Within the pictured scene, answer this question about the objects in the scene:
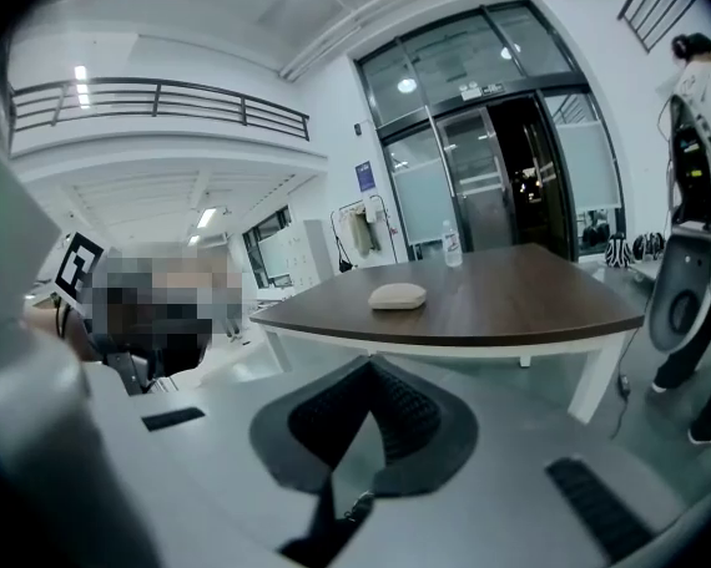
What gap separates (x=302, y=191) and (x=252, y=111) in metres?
1.83

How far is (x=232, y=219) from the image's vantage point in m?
5.01

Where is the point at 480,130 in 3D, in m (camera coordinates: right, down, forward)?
(1.729, -2.125, 1.790)

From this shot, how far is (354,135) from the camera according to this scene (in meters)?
2.60

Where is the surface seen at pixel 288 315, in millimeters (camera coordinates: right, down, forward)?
(-251, 121, 693)

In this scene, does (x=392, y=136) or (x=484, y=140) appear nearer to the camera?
(x=484, y=140)

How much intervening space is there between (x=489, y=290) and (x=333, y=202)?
336.3cm

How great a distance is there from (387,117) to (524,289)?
3.57 metres

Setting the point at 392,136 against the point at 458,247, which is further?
the point at 392,136

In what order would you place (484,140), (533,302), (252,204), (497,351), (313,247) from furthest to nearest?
(252,204)
(313,247)
(484,140)
(533,302)
(497,351)

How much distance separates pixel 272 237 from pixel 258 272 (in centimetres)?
148.3

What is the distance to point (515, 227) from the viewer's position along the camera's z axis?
201.4 centimetres

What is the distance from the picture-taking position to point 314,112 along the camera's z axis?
2.83m

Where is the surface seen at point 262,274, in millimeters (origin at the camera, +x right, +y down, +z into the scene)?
(-3009, -269, 5805)

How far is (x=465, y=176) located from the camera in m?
2.18

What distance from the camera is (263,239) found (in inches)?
215.76

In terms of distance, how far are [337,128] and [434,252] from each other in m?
2.84

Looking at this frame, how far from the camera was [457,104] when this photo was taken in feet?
5.69

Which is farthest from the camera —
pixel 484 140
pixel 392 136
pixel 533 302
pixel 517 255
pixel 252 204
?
pixel 252 204

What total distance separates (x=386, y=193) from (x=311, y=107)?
8.322 ft

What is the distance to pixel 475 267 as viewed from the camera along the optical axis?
2.162 feet

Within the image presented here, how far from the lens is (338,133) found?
2.75m

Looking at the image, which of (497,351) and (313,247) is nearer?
(497,351)
